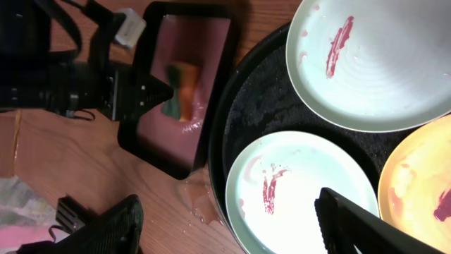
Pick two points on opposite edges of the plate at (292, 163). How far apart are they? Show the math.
Real size ≈ 18.1 cm
Edges: (226, 192), (373, 192)
Size in the image = 373 - 226 = 147 px
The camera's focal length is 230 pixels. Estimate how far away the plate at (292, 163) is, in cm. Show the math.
Depth = focal length · real size / size in the image = 230 · 18.1 / 147 = 28.3 cm
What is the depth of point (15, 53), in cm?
19.8
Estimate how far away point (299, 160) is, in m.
0.290
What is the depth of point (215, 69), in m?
0.368
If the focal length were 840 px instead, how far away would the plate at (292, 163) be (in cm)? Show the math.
Depth = focal length · real size / size in the image = 840 · 18.1 / 147 = 103.4 cm
